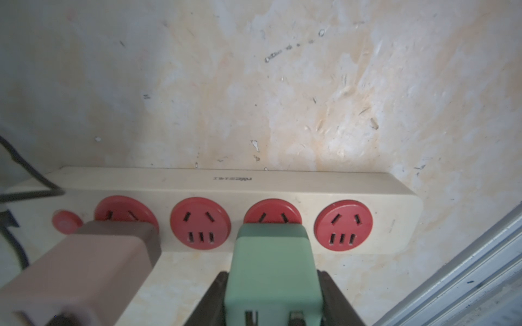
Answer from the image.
(1) Figure out the distance from the fingertips to the power strip. [cm]
Solution: Around 4.6 cm
(2) Please tell me if, in the camera image, the end effector must shift up or down to be aimed at the green plug seen at column 272, row 262.
Solution: Up
(3) Wrist camera view: which way, up or down, to aim the gripper at the brown plug seen at column 93, row 259?
Solution: Up
